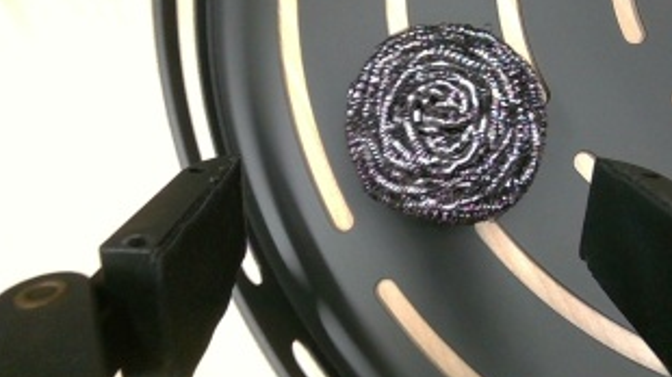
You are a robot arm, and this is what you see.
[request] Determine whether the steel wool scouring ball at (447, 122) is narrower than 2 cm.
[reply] no
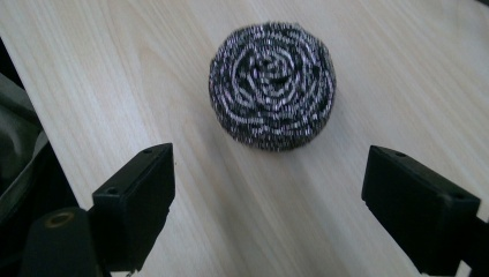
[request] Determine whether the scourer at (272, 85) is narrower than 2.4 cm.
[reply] no
